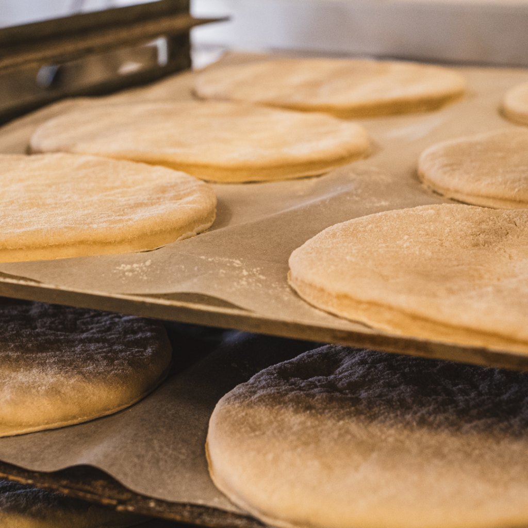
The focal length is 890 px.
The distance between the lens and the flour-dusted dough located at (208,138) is 0.618 m.
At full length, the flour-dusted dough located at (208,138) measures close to 0.230 m.
